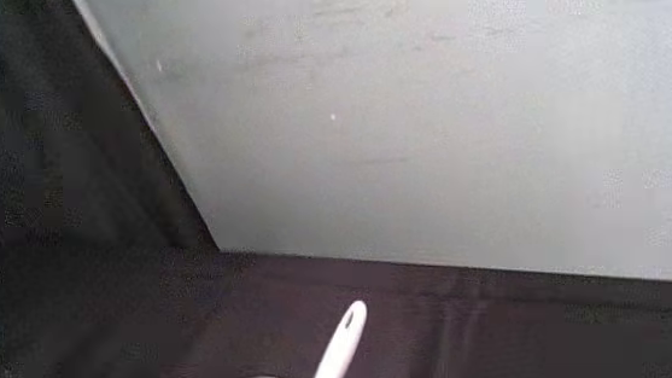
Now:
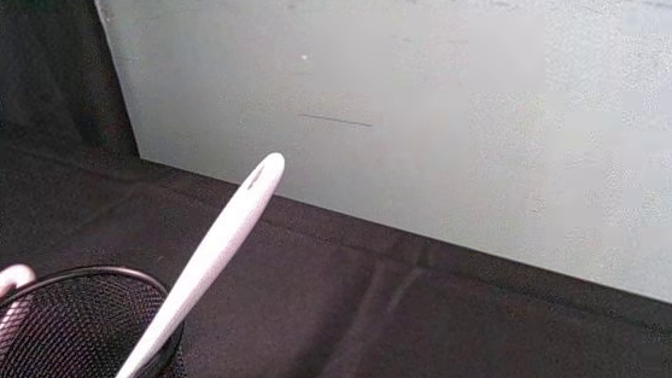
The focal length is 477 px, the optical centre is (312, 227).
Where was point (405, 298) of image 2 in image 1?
[477, 332]
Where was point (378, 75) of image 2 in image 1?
[403, 116]
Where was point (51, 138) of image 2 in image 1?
[145, 250]
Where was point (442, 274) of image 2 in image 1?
[503, 303]
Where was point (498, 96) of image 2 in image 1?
[518, 108]
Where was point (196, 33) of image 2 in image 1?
[234, 119]
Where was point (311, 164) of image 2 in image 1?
[363, 204]
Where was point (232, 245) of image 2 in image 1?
[342, 367]
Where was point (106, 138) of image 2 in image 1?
[179, 224]
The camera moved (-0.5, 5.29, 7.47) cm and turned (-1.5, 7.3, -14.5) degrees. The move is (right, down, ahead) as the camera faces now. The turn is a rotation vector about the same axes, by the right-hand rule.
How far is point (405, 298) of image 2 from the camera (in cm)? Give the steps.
In image 1: (477, 332)
Lens distortion: small
Corrected for the turn = (477, 332) rotated by (1.5, -7.3, 14.5) degrees = (383, 345)
Parallax in y = 345 - 298 = 47 px
Pixels from centre = 345 - 227 = 118 px
Depth = (focal length × move down - pixels from centre × move ahead) / parallax = (477 × 5.29 - 118 × 7.47) / 47 = (2523.33 - 881.46) / 47 = 1641.87 / 47 = 34.9 cm
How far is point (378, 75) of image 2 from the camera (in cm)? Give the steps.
In image 1: (403, 116)
Lens distortion: small
Corrected for the turn = (403, 116) rotated by (1.5, -7.3, 14.5) degrees = (368, 124)
Parallax in y = 124 - 75 = 49 px
Pixels from centre = 124 - 227 = -103 px
Depth = (focal length × move down - pixels from centre × move ahead) / parallax = (477 × 5.29 - (-103) × 7.47) / 49 = (2523.33 - (-769.41)) / 49 = 3292.74 / 49 = 67.2 cm
